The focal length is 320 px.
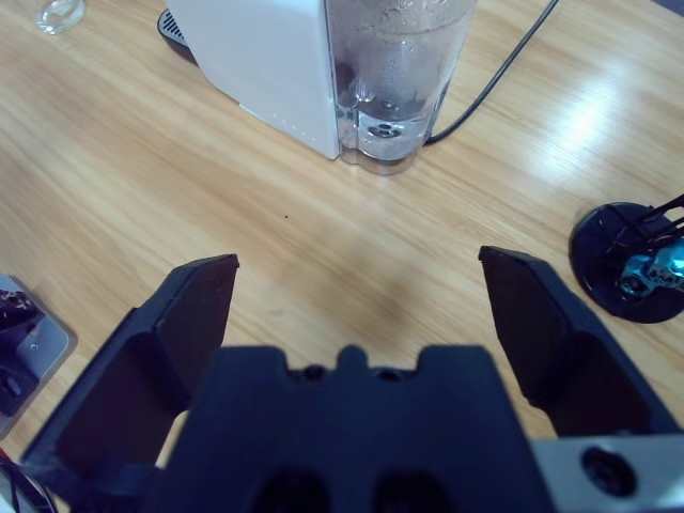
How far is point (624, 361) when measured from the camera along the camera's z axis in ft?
0.207

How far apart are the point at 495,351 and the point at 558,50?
343mm

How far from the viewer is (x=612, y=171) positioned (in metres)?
0.305

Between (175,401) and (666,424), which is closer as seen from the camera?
(666,424)

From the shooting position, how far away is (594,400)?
6.8 centimetres

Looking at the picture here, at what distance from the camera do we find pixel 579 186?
302 mm

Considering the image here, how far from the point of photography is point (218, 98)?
34.3 cm

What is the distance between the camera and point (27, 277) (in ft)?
0.962

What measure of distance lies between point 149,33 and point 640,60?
1.880 feet

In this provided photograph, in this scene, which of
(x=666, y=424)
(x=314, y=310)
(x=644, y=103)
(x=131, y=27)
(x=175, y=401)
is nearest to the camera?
(x=666, y=424)

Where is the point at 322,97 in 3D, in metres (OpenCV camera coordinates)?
(-0.022, -0.132, 0.241)

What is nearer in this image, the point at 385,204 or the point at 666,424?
the point at 666,424

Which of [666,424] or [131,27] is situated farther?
[131,27]

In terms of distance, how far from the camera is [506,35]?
35.6cm

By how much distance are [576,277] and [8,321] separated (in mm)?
483

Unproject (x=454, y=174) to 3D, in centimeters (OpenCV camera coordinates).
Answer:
(10.2, -9.4, 31.0)

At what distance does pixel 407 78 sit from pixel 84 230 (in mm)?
322

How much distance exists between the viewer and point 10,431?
0.837ft

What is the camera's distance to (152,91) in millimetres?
349

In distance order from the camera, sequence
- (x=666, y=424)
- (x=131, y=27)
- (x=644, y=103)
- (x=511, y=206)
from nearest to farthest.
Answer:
(x=666, y=424), (x=511, y=206), (x=644, y=103), (x=131, y=27)

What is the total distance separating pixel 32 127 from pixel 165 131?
0.162 m

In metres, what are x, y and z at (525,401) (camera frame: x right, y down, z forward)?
(0.130, 0.097, 0.236)

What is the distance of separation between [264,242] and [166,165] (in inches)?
5.39
